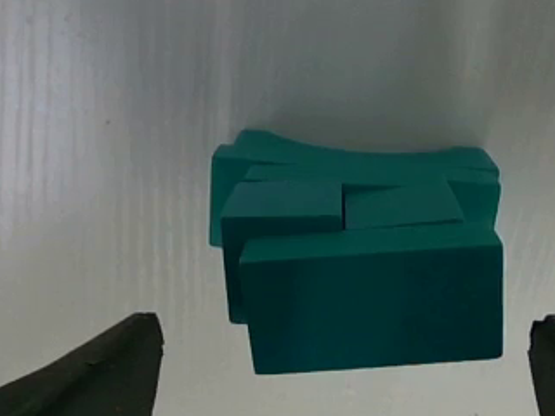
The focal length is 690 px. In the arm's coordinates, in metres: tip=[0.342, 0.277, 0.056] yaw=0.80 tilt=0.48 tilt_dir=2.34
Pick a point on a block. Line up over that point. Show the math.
Block: at (382, 295)
Where the gripper would land: (344, 329)
Error right in the picture ≈ 0.007 m
Error up in the picture ≈ 0.015 m
Picture right, in the arm's axes = (cos(yaw), sin(yaw)) = (cos(0.80), sin(0.80)) = (0.697, 0.717)
Picture up, in the arm's axes = (-sin(yaw), cos(yaw)) = (-0.717, 0.697)
Move = error right × picture right + error up × picture up = 0.007 × (0.697, 0.717) + 0.015 × (-0.717, 0.697) = (-0.006, 0.015) m
Goal = tip + move = (0.342, 0.277) + (-0.006, 0.015) = (0.336, 0.292) m
Length of the move = √((-0.006)² + 0.015²) = 0.016 m
Lined up already (within 0.02 m)? 0.016 < 0.02, so yes
